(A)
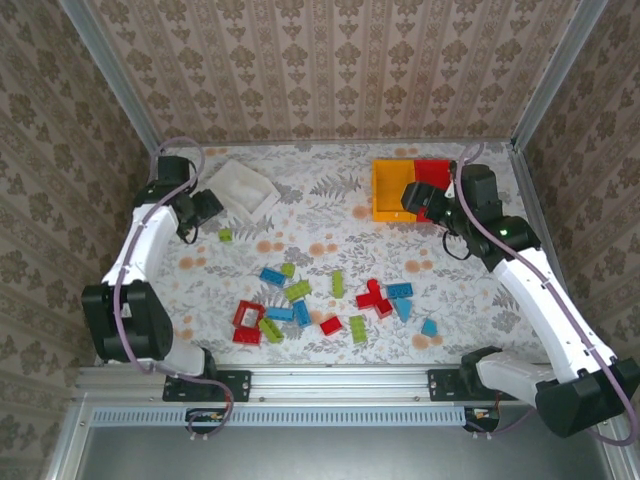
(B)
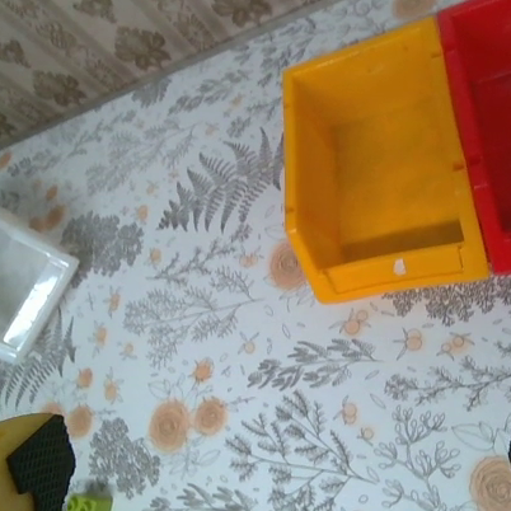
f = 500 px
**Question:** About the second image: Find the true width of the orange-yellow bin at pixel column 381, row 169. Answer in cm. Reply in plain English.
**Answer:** That'd be about 11.8 cm.

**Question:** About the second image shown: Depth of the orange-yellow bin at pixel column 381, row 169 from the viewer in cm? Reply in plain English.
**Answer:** 40.7 cm or so.

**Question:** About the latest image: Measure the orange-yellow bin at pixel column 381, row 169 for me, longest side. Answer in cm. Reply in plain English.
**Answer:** Roughly 18.0 cm.

